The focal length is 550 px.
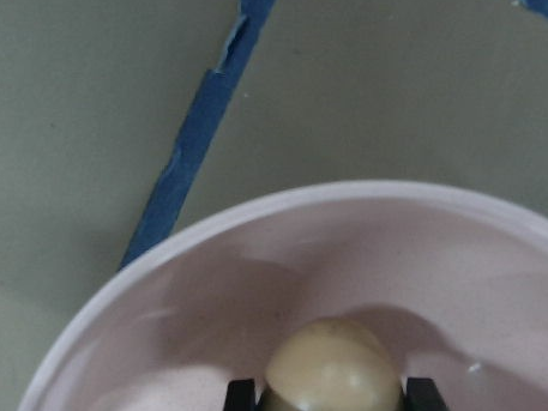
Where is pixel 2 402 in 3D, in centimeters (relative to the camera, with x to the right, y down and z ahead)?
(-8.6, 6.3, 17.8)

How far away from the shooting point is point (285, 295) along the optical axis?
16.1 centimetres

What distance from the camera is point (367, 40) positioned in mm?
166

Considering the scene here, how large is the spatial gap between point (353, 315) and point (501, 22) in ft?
0.326

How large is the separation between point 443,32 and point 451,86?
16 millimetres

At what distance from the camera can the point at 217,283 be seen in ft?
0.515

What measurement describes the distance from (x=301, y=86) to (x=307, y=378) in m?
0.084

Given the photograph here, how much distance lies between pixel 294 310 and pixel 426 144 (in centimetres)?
6.5

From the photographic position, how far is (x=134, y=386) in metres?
0.161

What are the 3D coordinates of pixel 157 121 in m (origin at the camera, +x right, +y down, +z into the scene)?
(-0.035, -0.025, 0.167)

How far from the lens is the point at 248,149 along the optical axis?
0.555ft

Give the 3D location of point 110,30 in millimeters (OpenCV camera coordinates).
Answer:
(-47, -51, 163)

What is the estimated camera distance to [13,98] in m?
0.165

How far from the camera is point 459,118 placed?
170 mm

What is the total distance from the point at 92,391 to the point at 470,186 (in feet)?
0.421

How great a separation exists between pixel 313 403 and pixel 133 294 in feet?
0.186

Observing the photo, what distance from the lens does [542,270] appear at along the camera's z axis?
0.164 meters

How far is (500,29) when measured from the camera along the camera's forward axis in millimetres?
167
